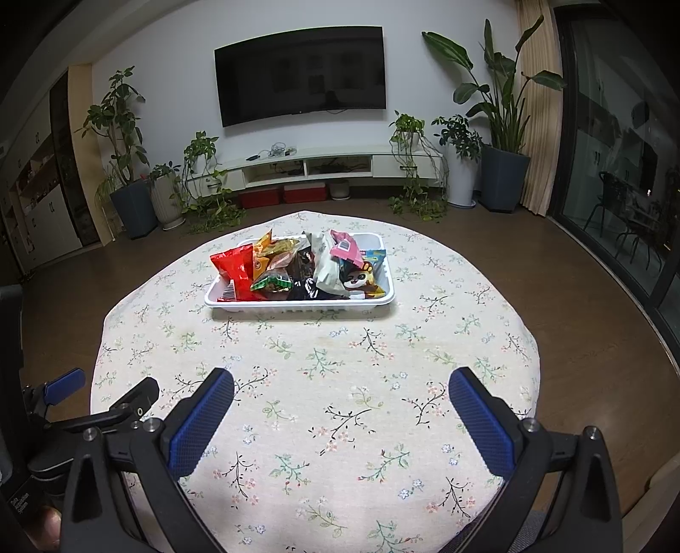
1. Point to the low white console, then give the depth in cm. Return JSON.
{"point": [314, 166], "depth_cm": 194}
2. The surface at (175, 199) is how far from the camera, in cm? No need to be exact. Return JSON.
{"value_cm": 183}
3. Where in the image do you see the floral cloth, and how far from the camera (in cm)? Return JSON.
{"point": [322, 365], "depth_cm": 29}
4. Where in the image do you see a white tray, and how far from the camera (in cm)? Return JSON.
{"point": [297, 304], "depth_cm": 33}
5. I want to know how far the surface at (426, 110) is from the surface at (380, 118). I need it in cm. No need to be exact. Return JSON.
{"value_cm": 42}
